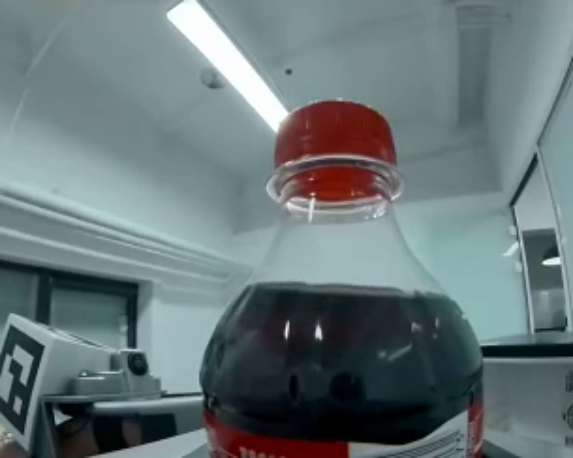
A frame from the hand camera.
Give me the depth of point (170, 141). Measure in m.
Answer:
3.0 meters.
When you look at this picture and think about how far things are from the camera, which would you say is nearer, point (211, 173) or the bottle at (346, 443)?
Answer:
The bottle at (346, 443).
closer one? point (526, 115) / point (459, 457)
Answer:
Point (459, 457).
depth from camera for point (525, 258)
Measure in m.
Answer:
1.9 meters.
